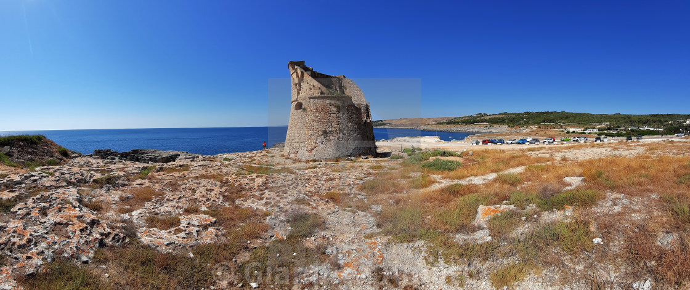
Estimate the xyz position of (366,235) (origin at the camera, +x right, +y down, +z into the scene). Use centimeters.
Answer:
(44, 186, 515)

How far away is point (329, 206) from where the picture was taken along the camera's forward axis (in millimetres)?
6895

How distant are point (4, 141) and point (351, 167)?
51.8 feet

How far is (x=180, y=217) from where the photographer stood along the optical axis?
546 cm

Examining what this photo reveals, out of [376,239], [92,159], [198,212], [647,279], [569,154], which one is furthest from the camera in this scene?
[569,154]

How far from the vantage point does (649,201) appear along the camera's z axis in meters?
5.21

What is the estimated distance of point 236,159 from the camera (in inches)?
628

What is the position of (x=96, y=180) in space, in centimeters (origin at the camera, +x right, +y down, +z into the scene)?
(-735, 106, 742)

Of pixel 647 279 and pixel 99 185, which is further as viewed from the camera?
pixel 99 185

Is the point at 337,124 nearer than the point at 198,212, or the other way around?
the point at 198,212

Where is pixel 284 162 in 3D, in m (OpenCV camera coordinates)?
(-3.59, 1.06, 14.84)

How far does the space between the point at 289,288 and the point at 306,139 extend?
11969 mm

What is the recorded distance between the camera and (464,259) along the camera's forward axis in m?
4.01

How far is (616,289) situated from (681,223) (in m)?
2.29

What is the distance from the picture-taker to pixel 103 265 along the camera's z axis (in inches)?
142

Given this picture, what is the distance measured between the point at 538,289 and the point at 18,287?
6.31 m

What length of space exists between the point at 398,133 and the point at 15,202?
6995cm

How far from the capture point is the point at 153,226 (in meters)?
5.02

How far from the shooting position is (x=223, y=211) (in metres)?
6.14

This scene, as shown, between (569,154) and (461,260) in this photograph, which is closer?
(461,260)

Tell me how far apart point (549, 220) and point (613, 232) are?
0.95 m

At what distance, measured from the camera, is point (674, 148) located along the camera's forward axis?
50.7 feet

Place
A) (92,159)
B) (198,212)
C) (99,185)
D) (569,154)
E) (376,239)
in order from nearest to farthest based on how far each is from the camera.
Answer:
(376,239), (198,212), (99,185), (92,159), (569,154)
